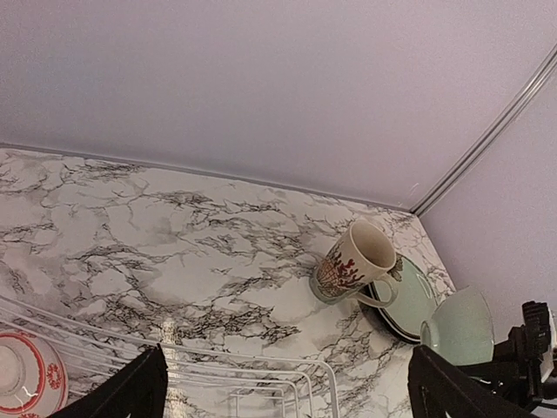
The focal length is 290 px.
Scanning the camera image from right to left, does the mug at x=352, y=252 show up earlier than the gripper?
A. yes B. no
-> A
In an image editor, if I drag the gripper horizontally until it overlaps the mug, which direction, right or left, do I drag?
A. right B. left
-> A
